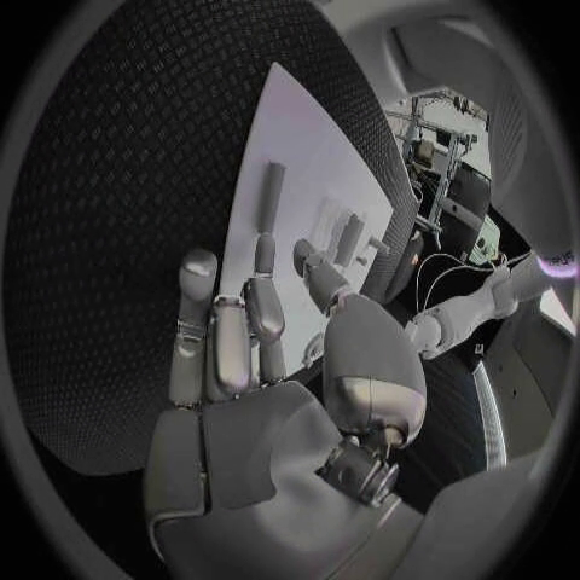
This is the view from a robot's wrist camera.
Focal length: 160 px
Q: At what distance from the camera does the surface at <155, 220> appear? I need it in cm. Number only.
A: 9
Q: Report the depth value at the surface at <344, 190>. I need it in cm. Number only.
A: 20
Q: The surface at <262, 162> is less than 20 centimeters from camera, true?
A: yep
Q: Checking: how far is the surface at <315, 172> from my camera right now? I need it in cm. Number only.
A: 16
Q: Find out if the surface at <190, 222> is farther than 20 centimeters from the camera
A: nope
